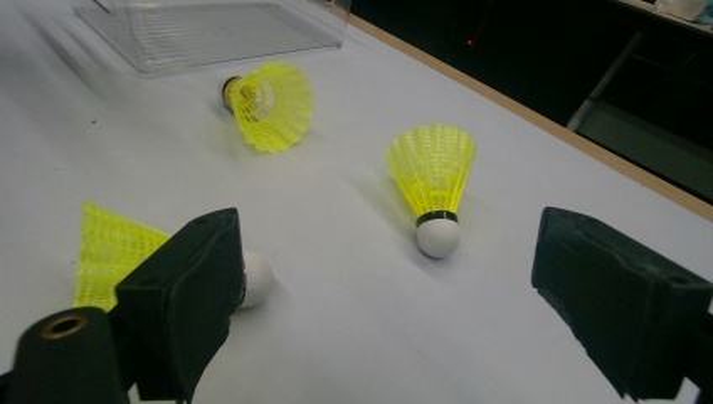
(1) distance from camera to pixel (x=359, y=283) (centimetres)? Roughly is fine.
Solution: 21 centimetres
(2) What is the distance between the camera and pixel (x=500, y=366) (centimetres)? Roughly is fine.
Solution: 19 centimetres
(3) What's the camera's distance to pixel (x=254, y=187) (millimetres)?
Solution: 243 millimetres
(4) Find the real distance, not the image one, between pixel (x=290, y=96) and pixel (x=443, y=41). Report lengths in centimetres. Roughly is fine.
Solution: 157 centimetres
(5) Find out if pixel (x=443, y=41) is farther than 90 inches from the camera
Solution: nope
